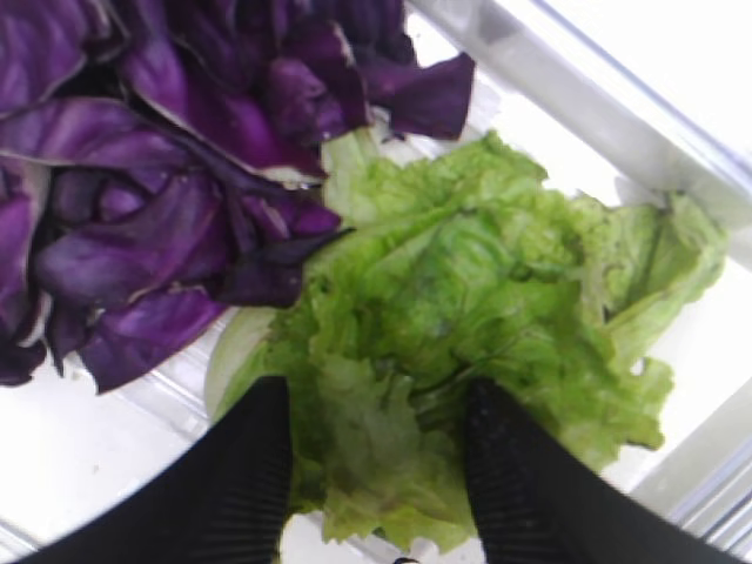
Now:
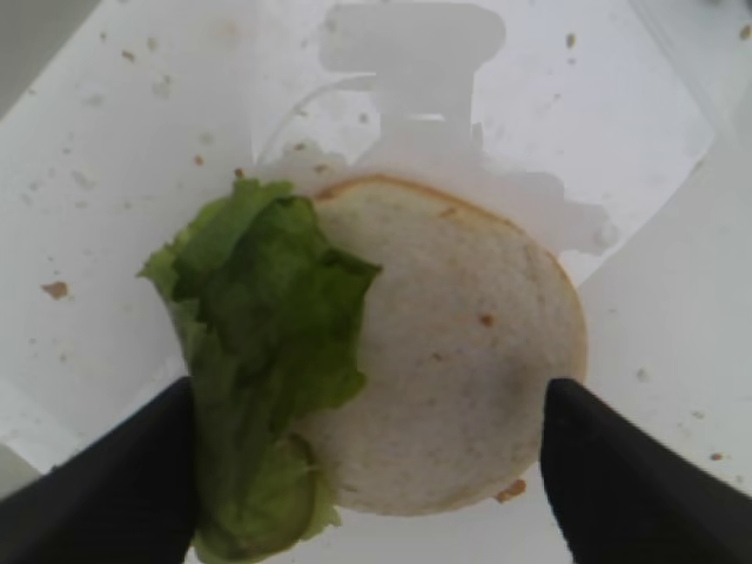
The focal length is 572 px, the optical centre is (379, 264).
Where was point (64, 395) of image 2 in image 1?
out of view
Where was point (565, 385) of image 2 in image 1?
on the gripper
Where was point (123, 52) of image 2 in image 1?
out of view
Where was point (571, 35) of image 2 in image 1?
out of view
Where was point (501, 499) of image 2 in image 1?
out of view
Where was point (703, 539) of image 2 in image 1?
on the gripper
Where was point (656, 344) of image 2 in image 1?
out of view
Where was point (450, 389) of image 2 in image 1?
out of view
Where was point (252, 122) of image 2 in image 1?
out of view
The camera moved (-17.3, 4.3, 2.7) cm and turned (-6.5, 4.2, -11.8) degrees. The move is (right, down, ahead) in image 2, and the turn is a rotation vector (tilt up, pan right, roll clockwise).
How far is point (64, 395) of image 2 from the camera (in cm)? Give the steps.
Same point in image 1: out of view, so can't triangulate
Depth by eye ≈ 16.6 cm
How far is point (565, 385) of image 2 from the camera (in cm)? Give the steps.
Same point in image 1: it moves with the camera, so can't triangulate
Depth by eye ≈ 11.2 cm
